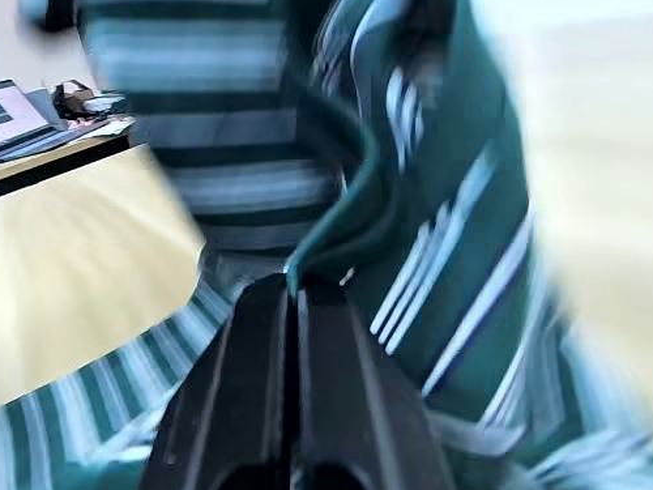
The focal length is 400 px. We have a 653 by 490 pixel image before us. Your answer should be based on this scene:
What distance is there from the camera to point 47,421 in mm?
202

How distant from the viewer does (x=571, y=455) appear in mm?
134

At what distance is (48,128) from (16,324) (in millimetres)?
1156

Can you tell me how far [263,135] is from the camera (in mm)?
116

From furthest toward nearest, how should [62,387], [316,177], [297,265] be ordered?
[62,387] > [316,177] > [297,265]

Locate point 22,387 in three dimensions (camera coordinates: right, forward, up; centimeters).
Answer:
(-18.6, 23.0, -8.7)

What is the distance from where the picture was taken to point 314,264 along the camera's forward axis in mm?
98

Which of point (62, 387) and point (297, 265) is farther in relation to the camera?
point (62, 387)

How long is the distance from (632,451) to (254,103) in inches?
6.37

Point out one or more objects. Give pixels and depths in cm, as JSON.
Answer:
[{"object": "T-shirt", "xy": [329, 250], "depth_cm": 10.0}]

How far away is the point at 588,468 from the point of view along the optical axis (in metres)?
0.13

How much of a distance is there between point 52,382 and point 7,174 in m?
1.02

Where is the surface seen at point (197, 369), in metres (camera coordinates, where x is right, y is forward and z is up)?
(-0.021, 0.063, -0.020)

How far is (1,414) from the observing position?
0.21 m

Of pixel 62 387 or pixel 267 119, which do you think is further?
pixel 62 387

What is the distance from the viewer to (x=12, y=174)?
98.9cm

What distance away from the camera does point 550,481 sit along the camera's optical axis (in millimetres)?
130

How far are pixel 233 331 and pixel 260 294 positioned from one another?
0.035 ft
